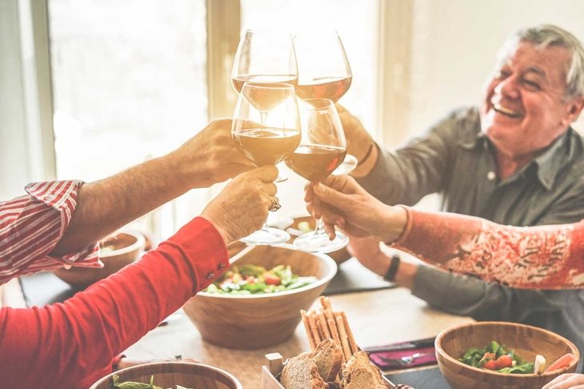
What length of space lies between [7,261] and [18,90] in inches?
75.2

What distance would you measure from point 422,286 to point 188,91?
1867mm

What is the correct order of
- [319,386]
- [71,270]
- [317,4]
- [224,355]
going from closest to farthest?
[319,386] → [224,355] → [71,270] → [317,4]

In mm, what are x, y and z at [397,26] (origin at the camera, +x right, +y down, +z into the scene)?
(589, -938, 3820)

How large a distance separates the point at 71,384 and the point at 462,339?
77 centimetres

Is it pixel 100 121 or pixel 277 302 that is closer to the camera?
pixel 277 302

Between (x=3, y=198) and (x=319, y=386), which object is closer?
(x=319, y=386)

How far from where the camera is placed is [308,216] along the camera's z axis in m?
2.25

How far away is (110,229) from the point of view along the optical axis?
1.56m

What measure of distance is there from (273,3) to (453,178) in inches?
60.7

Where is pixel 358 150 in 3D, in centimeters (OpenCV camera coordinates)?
(20, -13, 205)

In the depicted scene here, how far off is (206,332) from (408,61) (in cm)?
264

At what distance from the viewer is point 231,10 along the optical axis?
3227mm

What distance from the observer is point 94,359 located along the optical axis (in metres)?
1.09

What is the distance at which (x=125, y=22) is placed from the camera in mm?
3209

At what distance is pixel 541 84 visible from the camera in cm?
212

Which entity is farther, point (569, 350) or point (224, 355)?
point (224, 355)

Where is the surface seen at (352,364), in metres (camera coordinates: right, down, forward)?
(0.10, 0.28, 1.12)

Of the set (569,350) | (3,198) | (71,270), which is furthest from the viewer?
(3,198)

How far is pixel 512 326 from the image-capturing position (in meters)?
1.44

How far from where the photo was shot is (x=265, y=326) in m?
1.56

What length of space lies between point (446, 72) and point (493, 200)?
1721 mm

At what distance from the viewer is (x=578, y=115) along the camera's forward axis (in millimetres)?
2217
